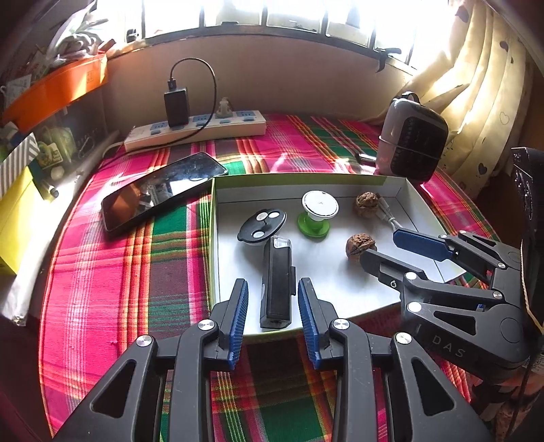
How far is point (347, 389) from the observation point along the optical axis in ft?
0.152

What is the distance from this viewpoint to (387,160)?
269 mm

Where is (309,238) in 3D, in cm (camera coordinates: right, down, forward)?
(3.6, 0.7, 20.1)

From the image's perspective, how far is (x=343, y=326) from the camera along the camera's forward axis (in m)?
0.076

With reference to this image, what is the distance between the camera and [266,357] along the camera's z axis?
0.426ft

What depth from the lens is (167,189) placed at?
0.217 metres

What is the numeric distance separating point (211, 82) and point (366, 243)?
0.458 m

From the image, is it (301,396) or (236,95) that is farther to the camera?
(236,95)

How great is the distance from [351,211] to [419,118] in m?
0.179

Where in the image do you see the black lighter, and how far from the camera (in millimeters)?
[276,282], 140 millimeters

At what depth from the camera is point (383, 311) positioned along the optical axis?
0.138 meters

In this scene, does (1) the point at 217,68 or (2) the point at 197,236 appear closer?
(2) the point at 197,236

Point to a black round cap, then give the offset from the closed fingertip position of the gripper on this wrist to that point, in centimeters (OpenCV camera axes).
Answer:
(261, 226), offset (-0.9, -3.9, 5.0)

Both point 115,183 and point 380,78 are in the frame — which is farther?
point 380,78

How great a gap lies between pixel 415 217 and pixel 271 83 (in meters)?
0.416

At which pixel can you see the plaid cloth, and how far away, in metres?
[112,272], 0.156 metres

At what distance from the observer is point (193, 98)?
1.283ft

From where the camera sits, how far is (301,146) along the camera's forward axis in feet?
1.087

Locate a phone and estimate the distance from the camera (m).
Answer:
[160,192], 0.213 m

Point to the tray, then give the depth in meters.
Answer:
(413, 197), 0.223 meters

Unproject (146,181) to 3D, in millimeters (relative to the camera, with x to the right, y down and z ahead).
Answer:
(-159, -63, 226)

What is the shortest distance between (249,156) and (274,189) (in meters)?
0.103
